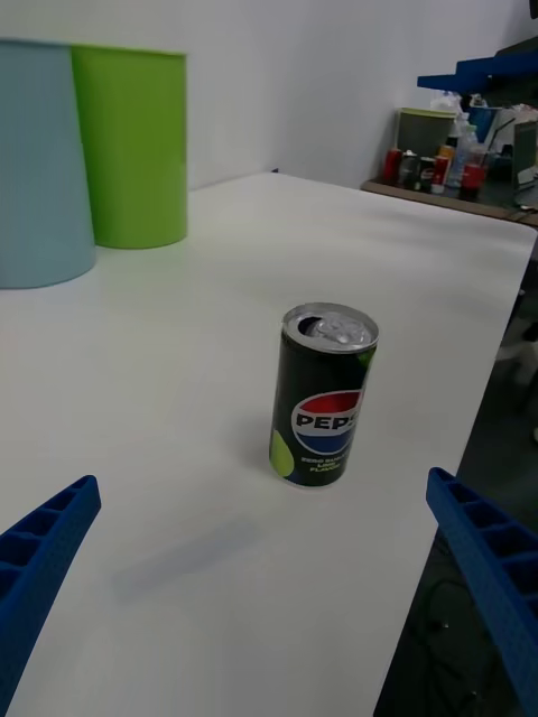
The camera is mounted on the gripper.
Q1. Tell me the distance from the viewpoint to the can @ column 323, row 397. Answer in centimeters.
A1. 23.4

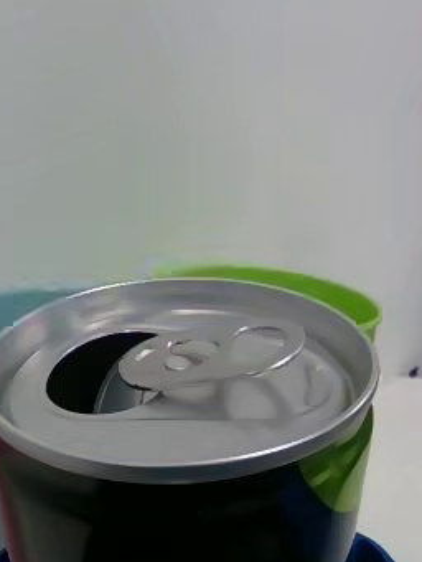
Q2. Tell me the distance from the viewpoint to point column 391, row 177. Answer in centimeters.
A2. 77.2

